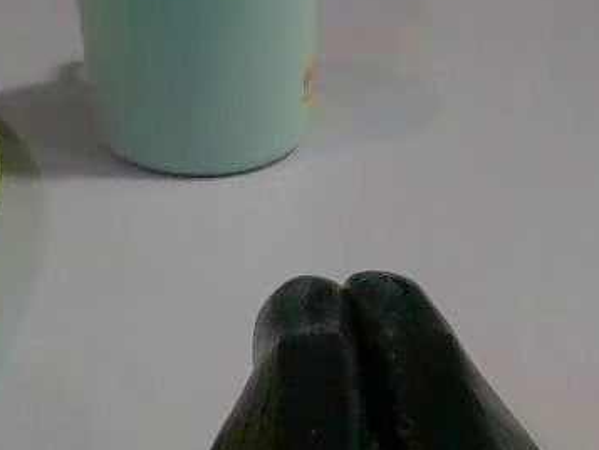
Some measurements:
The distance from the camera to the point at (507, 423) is 2.7 in.
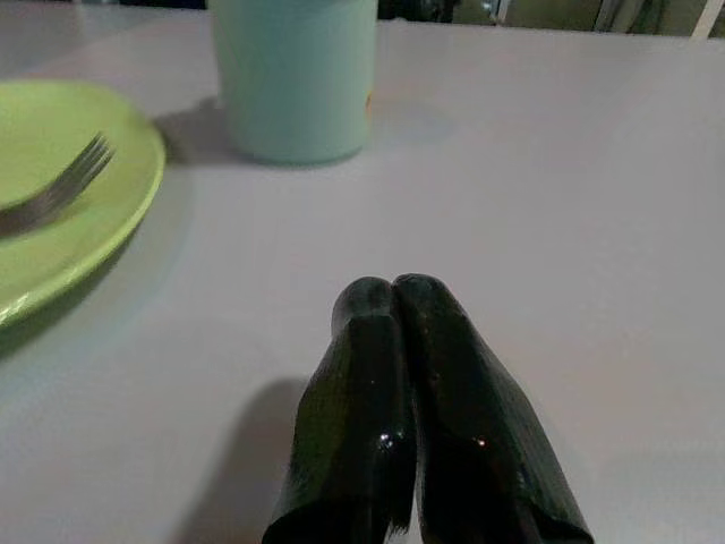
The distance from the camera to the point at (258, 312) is 6.0 in.
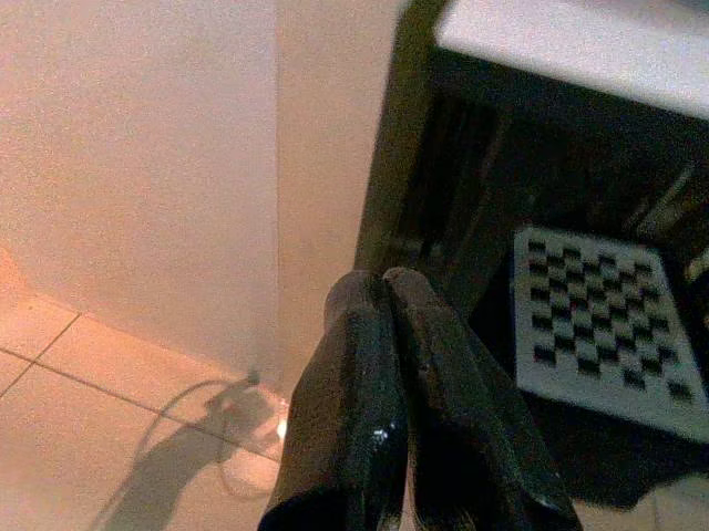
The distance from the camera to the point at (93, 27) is 16.5 in.
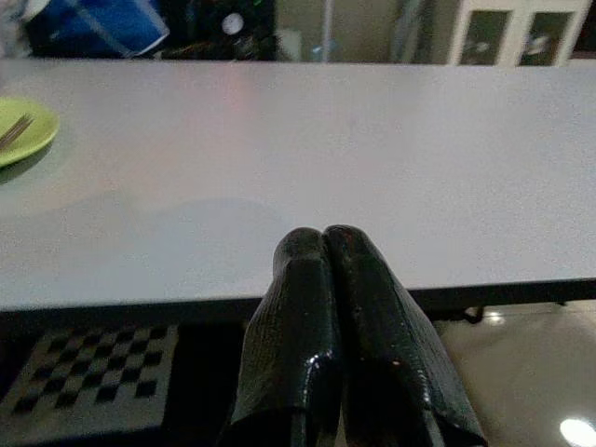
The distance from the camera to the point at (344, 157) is 13.3 in.
